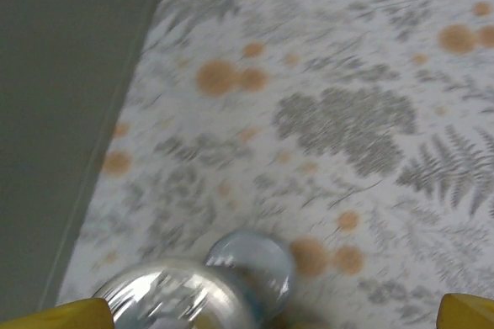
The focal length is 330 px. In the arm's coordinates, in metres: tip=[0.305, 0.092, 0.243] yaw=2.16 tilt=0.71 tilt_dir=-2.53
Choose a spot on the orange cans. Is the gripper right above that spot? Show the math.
Orange cans: at (251, 259)
Going straight down, the gripper lands at: (277, 290)
Error right in the picture ≈ -0.020 m
Error up in the picture ≈ 0.024 m
Picture right, in the arm's axes = (cos(yaw), sin(yaw)) = (cos(2.16), sin(2.16)) = (-0.556, 0.831)
Picture up, in the arm's axes = (-sin(yaw), cos(yaw)) = (-0.831, -0.556)
Move = error right · picture right + error up · picture up = -0.020 · (-0.556, 0.831) + 0.024 · (-0.831, -0.556) = (-0.009, -0.030) m
Target = tip + move = (0.305, 0.092) + (-0.009, -0.030) = (0.296, 0.062) m
Distance to move = √((-0.009)² + (-0.030)²) = 0.031 m
Lined up (within 0.02 m)? 0.031 ≥ 0.02, so no
